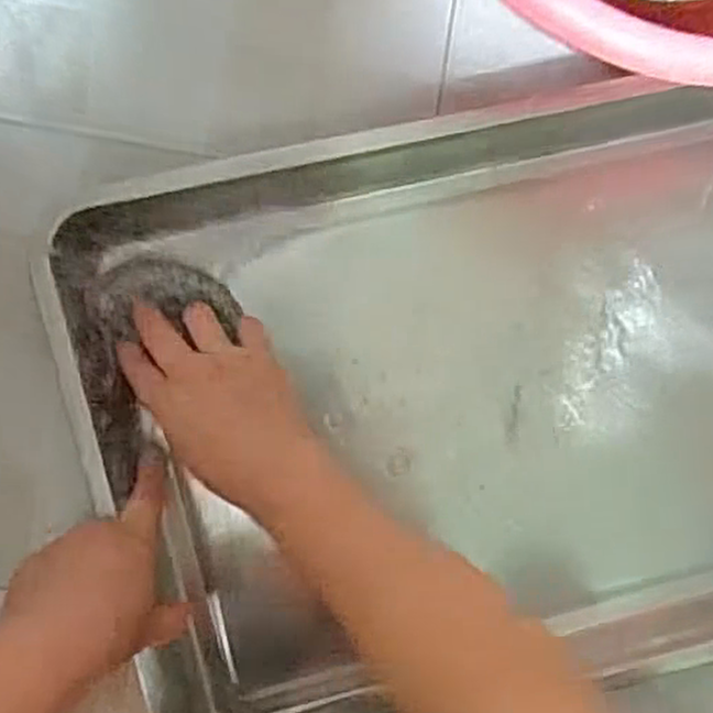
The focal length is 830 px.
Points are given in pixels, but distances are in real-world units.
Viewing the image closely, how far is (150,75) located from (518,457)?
34.8cm

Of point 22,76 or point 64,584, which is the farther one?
point 22,76

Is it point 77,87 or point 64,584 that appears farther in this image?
point 77,87

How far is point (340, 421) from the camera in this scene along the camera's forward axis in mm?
574

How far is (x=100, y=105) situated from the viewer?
21.63 inches

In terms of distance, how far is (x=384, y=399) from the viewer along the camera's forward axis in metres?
0.58

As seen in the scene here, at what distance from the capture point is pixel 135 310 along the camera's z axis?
527mm

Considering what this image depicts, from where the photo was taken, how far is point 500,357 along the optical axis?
0.56 m

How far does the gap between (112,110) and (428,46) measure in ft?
0.69

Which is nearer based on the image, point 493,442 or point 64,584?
point 64,584

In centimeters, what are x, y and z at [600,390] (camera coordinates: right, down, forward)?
(17.2, 2.4, 57.1)

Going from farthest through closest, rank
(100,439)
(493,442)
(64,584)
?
1. (493,442)
2. (100,439)
3. (64,584)

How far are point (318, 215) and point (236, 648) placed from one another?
0.30m

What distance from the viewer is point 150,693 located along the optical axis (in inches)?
19.96

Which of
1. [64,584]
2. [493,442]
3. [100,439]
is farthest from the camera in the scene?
[493,442]

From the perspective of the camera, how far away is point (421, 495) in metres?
0.57

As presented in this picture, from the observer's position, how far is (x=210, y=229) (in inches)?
21.74

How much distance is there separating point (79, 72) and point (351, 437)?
0.29 metres

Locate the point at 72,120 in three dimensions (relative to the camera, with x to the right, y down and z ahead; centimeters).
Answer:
(-17.5, -14.5, 54.3)

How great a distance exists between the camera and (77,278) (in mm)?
521

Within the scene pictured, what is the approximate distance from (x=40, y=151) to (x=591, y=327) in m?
0.38

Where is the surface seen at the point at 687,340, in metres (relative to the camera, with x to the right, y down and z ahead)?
(0.238, -0.011, 0.582)

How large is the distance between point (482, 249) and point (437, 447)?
139 millimetres
